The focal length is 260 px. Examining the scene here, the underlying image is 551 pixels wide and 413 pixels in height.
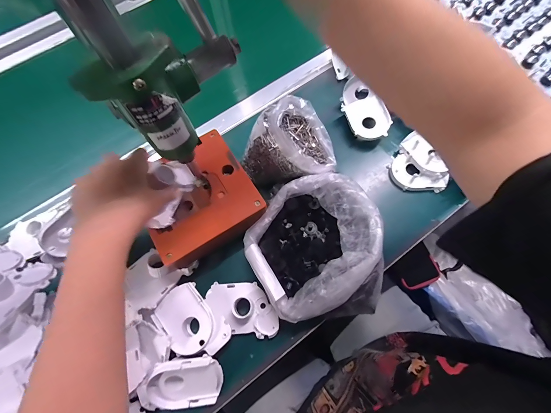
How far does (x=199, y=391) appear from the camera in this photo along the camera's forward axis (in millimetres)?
324

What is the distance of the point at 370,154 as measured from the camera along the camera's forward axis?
1.488 feet

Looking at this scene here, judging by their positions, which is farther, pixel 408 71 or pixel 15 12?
pixel 15 12

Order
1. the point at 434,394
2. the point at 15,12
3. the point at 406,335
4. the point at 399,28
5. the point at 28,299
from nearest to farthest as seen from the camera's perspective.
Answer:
the point at 399,28, the point at 434,394, the point at 28,299, the point at 406,335, the point at 15,12

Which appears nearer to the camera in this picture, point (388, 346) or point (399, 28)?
point (399, 28)

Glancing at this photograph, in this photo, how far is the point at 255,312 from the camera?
35.6 cm

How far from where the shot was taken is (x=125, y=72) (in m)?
0.178

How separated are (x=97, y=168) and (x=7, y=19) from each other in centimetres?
139.5

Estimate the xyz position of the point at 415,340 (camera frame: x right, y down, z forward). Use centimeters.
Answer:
(18.5, 17.7, 34.4)

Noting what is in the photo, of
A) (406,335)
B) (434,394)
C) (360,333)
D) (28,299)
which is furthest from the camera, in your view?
(360,333)

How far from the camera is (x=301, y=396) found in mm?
464

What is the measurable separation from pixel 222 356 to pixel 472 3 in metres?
0.805

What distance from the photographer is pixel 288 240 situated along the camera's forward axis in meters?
0.381

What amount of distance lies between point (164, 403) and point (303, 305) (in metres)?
0.209

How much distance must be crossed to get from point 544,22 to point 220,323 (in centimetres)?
79.9

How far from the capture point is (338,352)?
50.5cm

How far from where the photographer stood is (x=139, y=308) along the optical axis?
0.331 metres

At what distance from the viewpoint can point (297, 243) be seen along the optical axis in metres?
0.379

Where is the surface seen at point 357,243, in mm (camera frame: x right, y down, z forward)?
(111, 49, 351)

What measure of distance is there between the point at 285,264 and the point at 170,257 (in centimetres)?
15.3

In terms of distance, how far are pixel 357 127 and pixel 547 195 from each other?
0.302m

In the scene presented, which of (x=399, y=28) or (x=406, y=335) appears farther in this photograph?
(x=406, y=335)

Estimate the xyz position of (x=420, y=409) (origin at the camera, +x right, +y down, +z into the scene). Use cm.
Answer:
(11.9, 16.6, 21.4)
